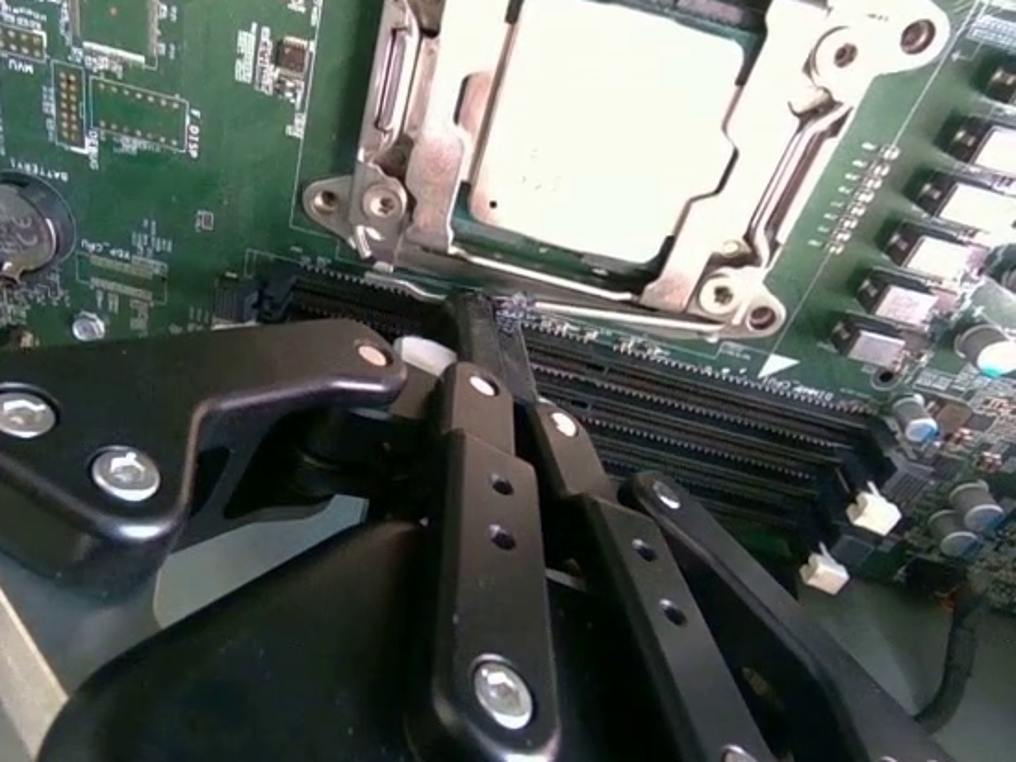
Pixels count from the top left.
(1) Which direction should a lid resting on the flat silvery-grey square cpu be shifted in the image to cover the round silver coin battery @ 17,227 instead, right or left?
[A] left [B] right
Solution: [A]
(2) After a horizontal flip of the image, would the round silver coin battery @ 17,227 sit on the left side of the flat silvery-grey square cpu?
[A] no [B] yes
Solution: [A]
